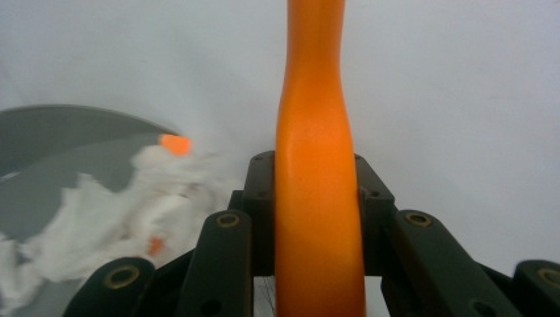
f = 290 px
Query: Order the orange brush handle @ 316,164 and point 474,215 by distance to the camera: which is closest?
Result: the orange brush handle @ 316,164
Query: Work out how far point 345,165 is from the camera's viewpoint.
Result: ~0.082 m
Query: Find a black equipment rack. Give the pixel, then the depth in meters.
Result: I'd need a view that shows the black equipment rack, and this one doesn't.
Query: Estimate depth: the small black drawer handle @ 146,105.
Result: This photo doesn't show any small black drawer handle.
